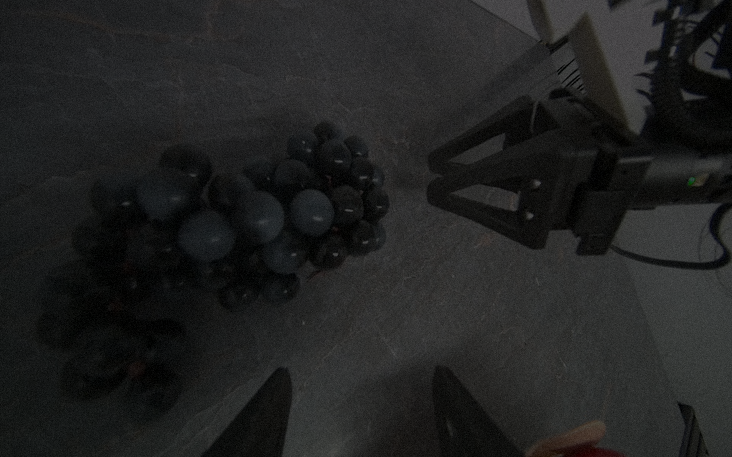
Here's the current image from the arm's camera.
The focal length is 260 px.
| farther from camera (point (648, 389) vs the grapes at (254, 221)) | Point (648, 389). |
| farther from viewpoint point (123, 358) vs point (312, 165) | Point (312, 165). |
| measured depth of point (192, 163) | 0.100 m. |
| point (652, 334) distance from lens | 0.495 m. |
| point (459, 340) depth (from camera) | 0.212 m. |
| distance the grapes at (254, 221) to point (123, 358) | 0.063 m. |
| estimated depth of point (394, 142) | 0.227 m. |
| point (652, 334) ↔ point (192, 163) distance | 0.772 m. |
